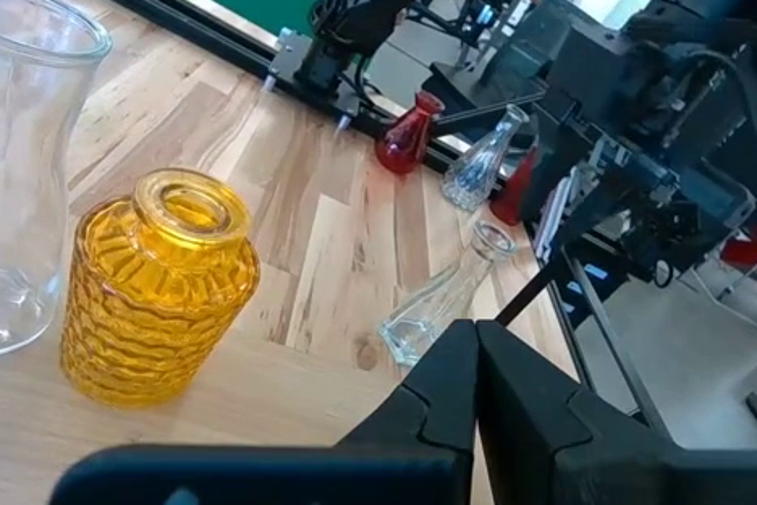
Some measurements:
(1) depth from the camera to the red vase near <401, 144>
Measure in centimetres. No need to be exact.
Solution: 67 cm.
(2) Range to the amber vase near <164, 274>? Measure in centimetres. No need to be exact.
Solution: 20 cm.
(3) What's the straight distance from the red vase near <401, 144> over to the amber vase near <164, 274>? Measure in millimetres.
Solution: 498 mm.
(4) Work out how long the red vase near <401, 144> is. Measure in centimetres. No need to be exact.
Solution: 11 cm.
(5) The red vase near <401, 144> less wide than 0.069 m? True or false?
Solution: True.
